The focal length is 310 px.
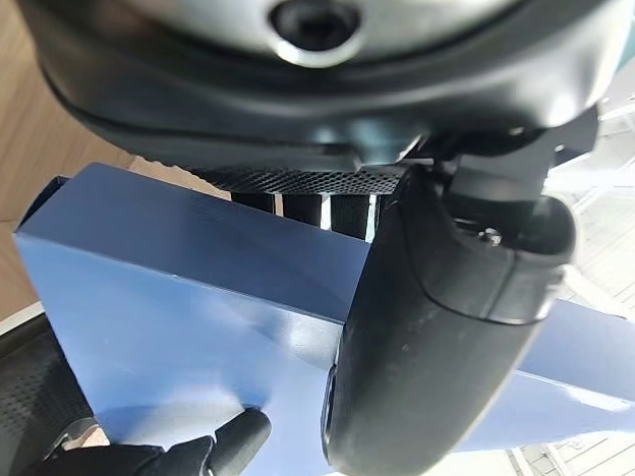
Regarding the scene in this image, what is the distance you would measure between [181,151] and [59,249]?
0.210ft

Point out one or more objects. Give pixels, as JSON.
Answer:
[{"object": "folder", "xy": [188, 320]}]

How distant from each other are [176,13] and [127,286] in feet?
0.282

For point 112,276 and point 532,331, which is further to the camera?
point 112,276

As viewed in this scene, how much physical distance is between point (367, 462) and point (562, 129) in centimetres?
9.4

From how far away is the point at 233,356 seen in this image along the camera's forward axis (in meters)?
0.119

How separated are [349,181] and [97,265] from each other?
3.22 inches

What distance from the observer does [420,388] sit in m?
0.067

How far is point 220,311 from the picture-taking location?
10.3 cm

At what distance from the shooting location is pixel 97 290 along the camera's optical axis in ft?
0.341

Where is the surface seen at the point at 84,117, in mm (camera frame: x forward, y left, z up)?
(60, 42, 22)

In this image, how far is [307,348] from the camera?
10.4cm

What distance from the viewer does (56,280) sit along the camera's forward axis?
0.328ft

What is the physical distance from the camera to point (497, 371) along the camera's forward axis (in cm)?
6.2

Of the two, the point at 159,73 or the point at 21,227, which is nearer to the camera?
the point at 159,73

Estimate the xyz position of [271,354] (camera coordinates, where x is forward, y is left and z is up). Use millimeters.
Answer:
(114, 17, -43)

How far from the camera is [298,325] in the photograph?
96 millimetres

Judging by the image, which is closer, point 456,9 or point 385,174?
point 456,9
